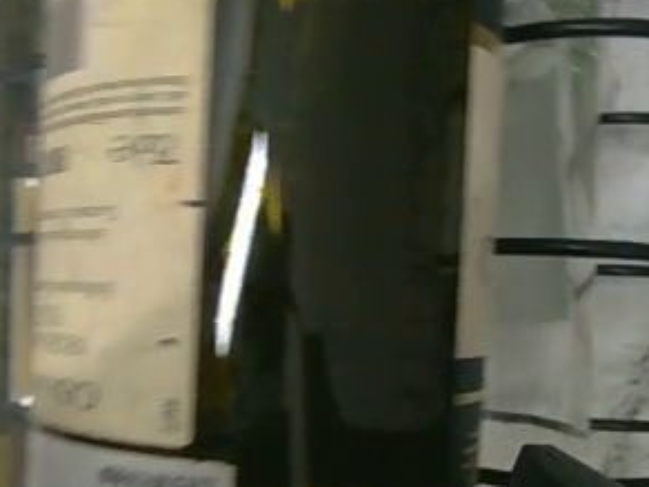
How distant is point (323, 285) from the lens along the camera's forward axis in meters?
0.129

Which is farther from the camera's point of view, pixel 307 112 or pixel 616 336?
pixel 616 336

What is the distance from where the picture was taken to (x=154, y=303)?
12.9cm

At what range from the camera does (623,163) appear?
0.281 meters

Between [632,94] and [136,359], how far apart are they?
7.71 inches

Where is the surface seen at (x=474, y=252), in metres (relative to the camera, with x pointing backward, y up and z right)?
(-0.143, -0.002, 0.022)

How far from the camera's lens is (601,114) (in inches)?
11.12

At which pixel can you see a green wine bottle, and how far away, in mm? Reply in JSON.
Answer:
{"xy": [276, 361], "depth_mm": 127}

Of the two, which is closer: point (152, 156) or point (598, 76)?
point (152, 156)

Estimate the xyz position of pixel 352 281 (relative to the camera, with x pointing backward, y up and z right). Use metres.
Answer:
(-0.130, -0.005, 0.003)

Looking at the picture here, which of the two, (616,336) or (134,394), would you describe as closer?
(134,394)

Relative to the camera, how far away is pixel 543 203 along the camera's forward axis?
0.893ft

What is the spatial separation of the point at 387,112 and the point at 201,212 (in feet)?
0.093

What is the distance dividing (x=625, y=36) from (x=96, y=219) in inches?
7.57

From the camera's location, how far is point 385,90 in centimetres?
13.2

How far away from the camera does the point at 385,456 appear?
0.132 metres

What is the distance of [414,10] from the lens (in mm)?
134
